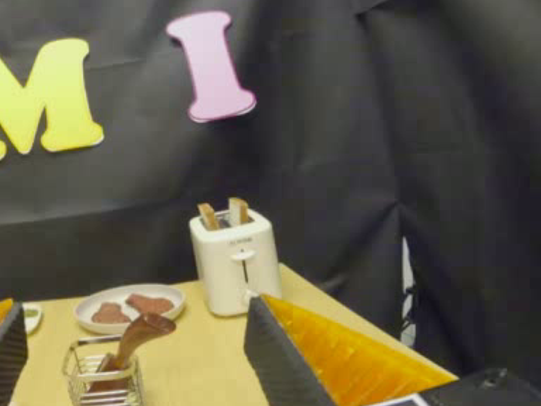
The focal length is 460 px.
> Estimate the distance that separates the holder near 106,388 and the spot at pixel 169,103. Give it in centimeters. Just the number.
80.4
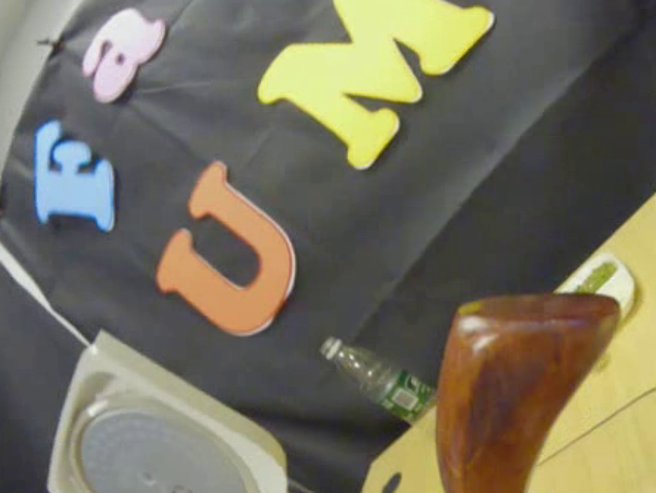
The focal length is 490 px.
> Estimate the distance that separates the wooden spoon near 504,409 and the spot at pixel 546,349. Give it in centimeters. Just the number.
1.6
